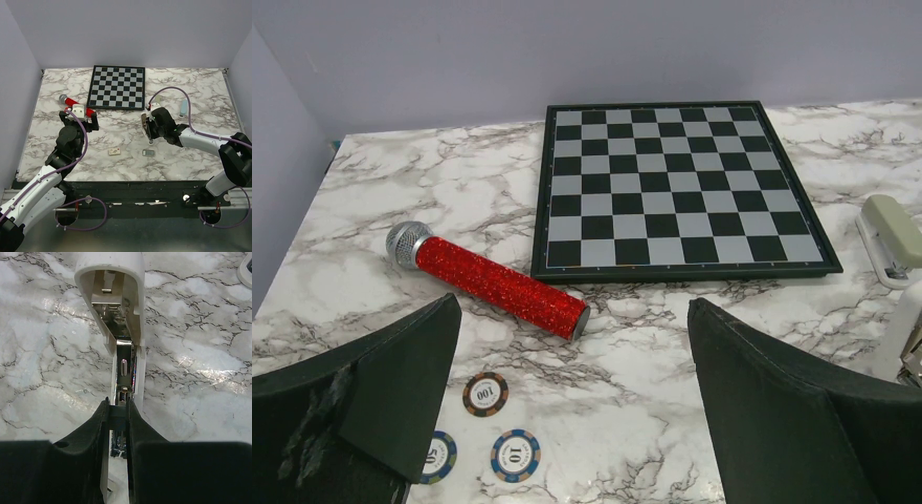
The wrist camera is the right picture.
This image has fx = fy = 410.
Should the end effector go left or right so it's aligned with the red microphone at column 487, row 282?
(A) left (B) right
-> A
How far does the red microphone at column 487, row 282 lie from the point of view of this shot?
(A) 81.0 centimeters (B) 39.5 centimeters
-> B
